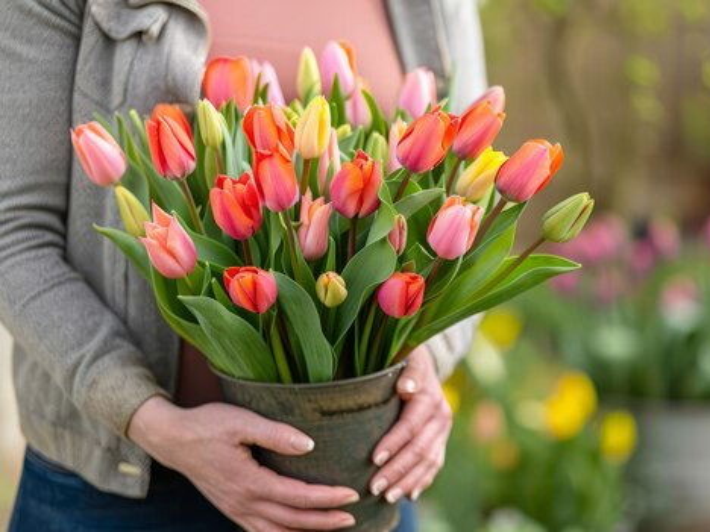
how far is it the green leaf at (305,329) to the bouquet of tulips at (323,214)
A. 0.81 m
B. 0.40 m
C. 0.19 m
D. 0.10 m

D.

how about the point at (5,264), is it farther than 3 m from the camera
A. Yes
B. No

B.

how far away is the tulip bud at (169,246) from the point at (413,440)
A. 0.62 m
B. 0.14 m
C. 0.30 m

C.

How far apart are the point at (5,264) and the point at (84,47) in real space, point to point?
A. 0.10 m
B. 0.05 m
C. 0.20 m

C.

Give me the range from the camera to the bouquet of tulips at (323,214).
A. 2.35 m
B. 1.45 m

B.

The green leaf at (305,329) is how far from the camera?
A. 1.48 m
B. 3.25 m
C. 7.12 m
D. 0.68 m

A.

